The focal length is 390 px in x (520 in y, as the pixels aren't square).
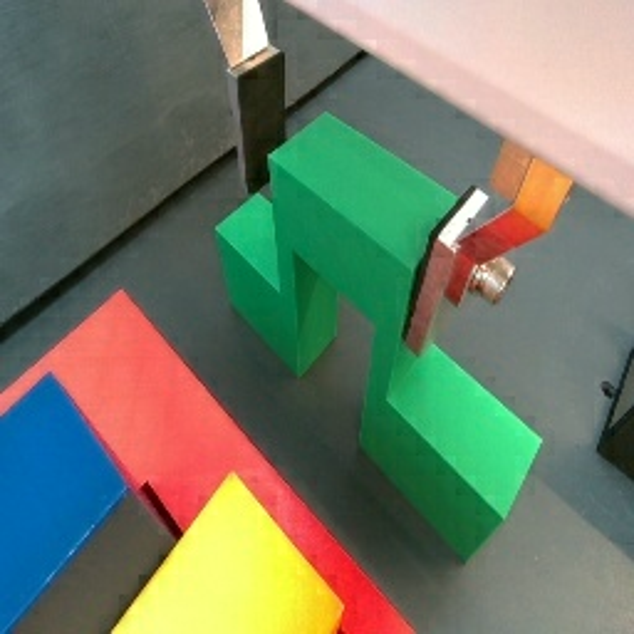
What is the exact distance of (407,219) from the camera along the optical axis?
0.12m

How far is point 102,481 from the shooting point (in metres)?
0.07

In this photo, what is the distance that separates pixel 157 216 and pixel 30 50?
0.10 m

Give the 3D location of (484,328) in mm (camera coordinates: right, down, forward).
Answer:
(101, 4, 223)

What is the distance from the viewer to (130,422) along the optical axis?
5.44 inches

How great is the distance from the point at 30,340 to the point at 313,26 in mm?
285

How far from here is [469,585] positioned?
16.0 cm

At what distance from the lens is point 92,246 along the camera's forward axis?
0.804ft

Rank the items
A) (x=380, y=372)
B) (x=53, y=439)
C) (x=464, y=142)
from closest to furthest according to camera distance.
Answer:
(x=53, y=439) → (x=380, y=372) → (x=464, y=142)

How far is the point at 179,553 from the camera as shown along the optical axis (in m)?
0.09

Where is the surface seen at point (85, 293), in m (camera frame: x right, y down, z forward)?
(-0.141, -0.012, 0.242)

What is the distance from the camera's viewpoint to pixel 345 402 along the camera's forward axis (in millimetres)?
202

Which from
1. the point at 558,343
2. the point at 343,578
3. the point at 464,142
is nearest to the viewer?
the point at 343,578

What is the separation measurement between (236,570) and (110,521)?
0.03m

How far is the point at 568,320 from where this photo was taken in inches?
8.83

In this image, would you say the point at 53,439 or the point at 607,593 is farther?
the point at 607,593

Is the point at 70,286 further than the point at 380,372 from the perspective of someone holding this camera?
Yes

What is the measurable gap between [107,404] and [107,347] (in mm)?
20

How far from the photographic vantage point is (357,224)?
118mm

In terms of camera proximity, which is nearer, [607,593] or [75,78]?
[607,593]

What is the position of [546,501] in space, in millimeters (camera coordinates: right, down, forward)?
(108, 62, 176)

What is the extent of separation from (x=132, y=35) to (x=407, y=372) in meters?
0.25

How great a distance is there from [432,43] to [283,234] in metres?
0.09
